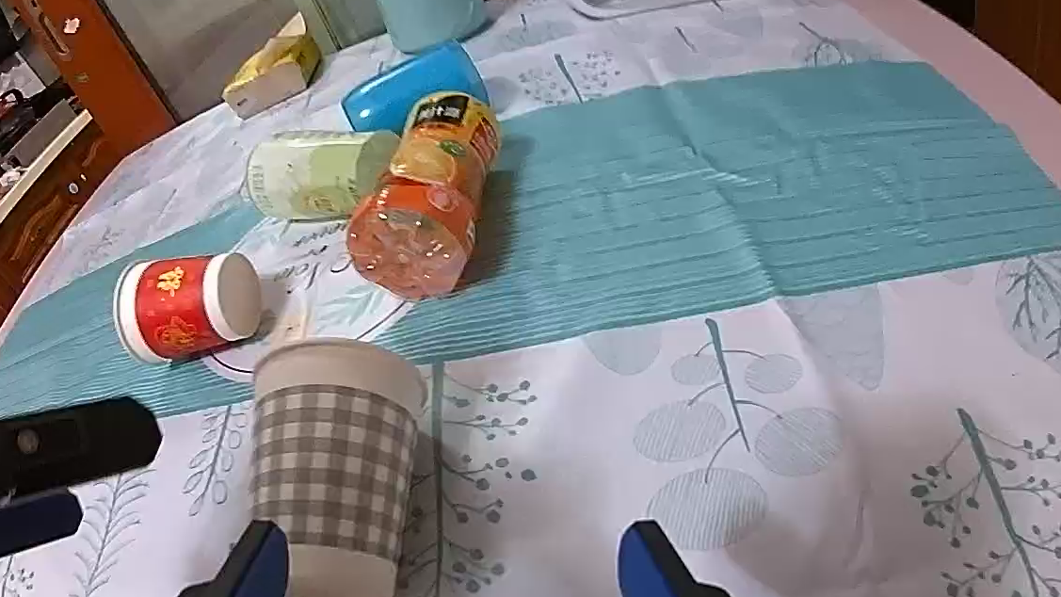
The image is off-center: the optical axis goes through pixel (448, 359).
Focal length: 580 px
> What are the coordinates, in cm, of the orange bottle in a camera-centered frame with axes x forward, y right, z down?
[27.0, -2.0, -6.7]
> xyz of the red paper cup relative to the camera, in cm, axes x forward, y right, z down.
[30.9, -15.9, -4.0]
